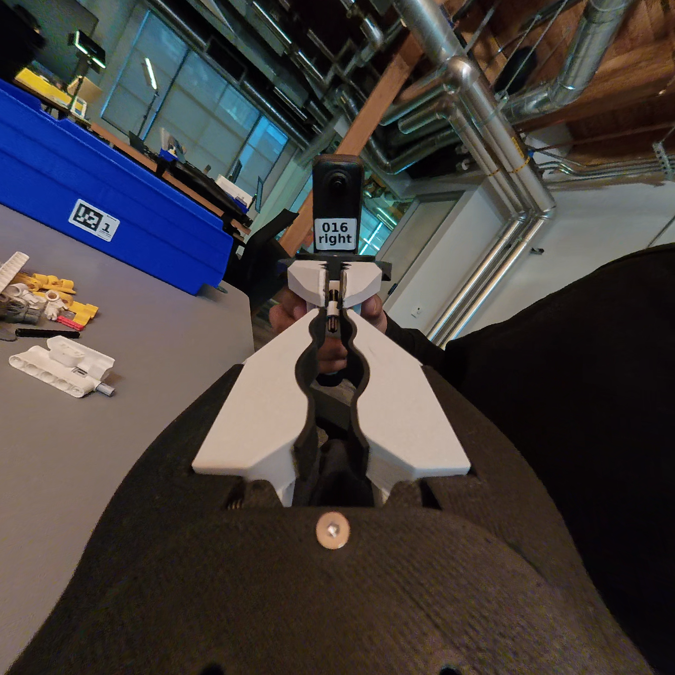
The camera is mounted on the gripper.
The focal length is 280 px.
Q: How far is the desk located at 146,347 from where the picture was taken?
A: Around 0.8 ft.
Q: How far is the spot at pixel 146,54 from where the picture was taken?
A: Around 15.3 ft.
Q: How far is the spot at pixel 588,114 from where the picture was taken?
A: Around 7.3 ft.
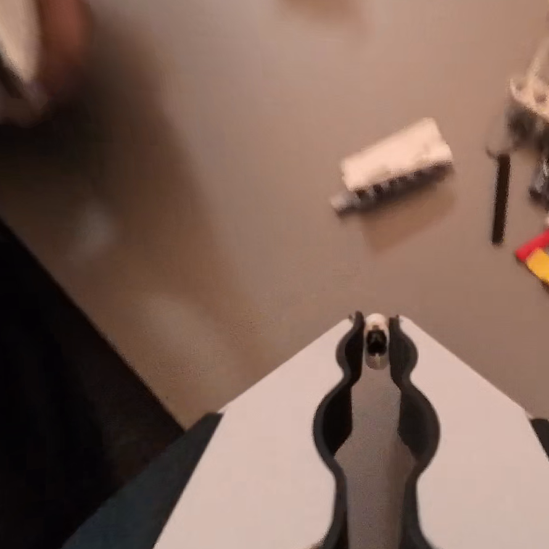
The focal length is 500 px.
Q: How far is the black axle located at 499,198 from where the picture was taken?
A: Around 0.6 ft.
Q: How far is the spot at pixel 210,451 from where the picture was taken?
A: Around 0.3 ft.
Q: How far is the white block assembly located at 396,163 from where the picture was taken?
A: Around 0.6 ft.
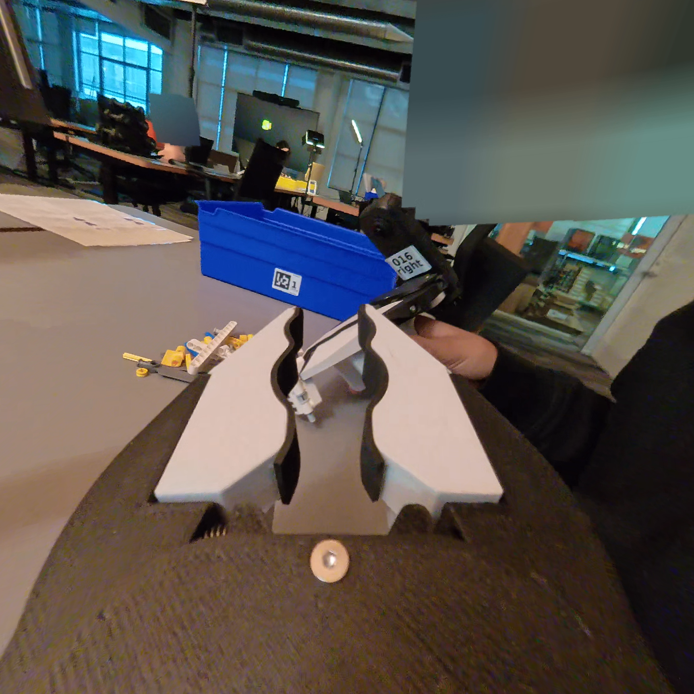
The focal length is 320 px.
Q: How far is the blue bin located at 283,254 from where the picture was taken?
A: Around 1.4 ft.
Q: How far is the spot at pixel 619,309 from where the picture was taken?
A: Around 10.5 ft.
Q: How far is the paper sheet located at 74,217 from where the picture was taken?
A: Around 1.8 ft.
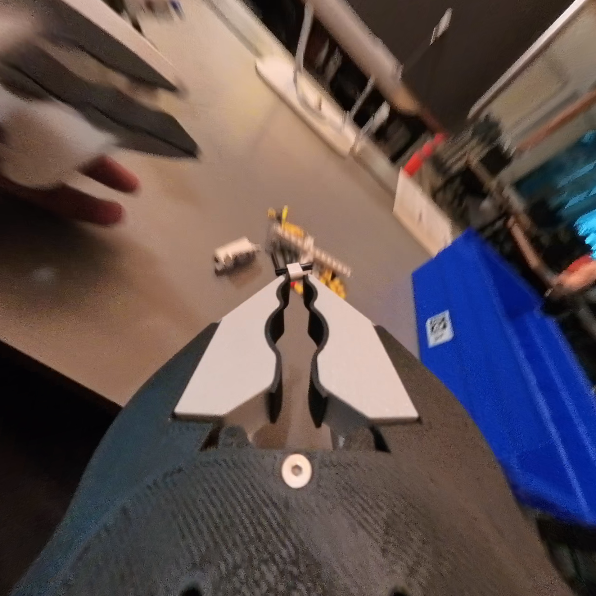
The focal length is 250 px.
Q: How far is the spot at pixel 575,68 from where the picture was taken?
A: Around 15.1 ft.
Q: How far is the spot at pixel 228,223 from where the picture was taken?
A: Around 0.8 ft.
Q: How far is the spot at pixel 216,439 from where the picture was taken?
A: Around 0.2 ft.
